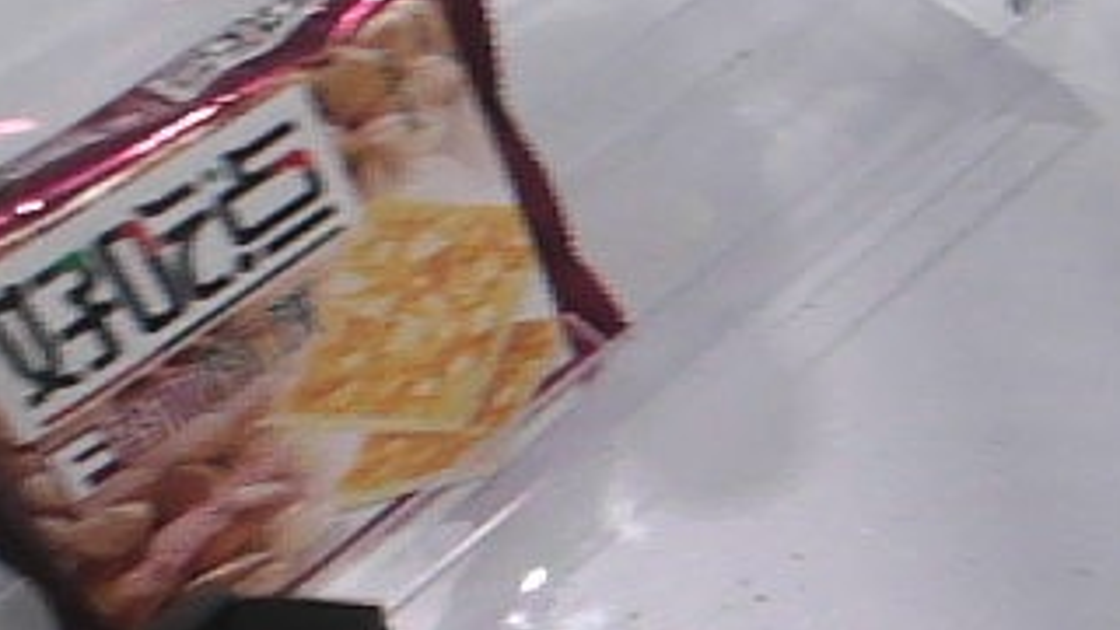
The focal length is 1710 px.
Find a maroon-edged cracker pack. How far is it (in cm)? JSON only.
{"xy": [253, 295], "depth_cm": 35.1}
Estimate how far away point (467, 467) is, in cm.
41.3
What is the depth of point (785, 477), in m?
0.43
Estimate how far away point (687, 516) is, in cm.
42.8
